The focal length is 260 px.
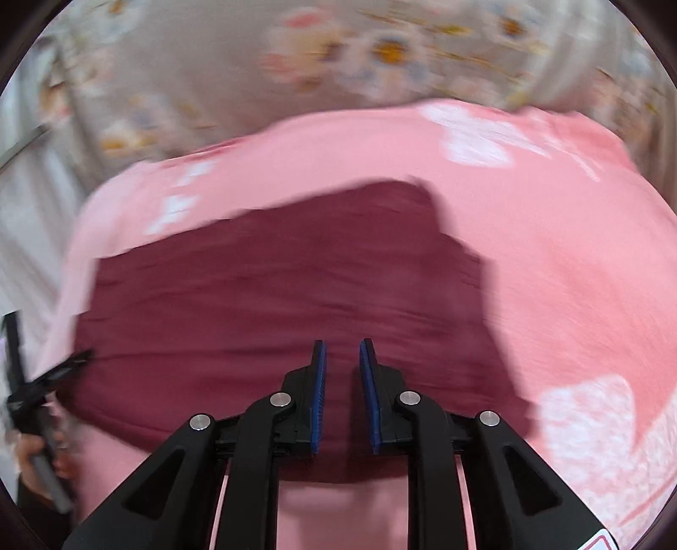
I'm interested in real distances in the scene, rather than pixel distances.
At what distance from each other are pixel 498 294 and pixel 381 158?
0.902 feet

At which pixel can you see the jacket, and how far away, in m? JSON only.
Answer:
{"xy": [254, 304], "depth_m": 0.185}

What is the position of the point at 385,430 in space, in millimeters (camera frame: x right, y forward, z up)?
(13, 68, -43)

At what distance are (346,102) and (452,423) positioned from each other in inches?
24.54

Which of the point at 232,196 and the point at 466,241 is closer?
the point at 466,241

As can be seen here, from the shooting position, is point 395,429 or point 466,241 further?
point 466,241

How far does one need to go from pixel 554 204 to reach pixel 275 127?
572 millimetres

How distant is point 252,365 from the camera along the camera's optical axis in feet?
0.51

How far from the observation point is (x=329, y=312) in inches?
6.93

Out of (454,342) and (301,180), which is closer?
(454,342)

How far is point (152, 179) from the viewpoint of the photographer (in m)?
0.49

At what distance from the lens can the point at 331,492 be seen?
12.0 centimetres

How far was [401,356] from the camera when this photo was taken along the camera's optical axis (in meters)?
0.15

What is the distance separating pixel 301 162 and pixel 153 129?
468mm

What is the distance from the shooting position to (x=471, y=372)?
0.483 feet

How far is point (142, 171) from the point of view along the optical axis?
49.9cm

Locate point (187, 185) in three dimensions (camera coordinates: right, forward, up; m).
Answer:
(-0.333, 0.473, 0.215)

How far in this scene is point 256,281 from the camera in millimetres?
199
